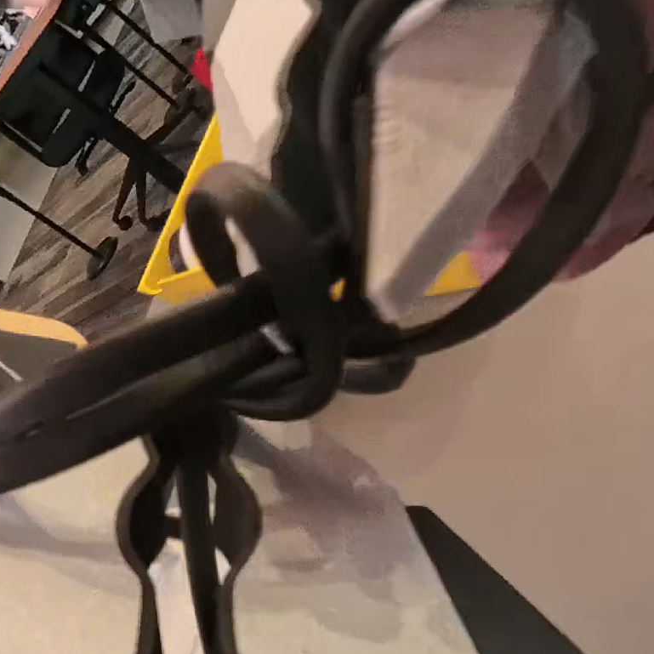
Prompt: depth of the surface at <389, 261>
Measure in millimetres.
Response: approximately 76 mm

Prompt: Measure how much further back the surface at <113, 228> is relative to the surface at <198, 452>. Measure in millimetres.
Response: approximately 3474 mm

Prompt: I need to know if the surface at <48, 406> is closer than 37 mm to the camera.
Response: no

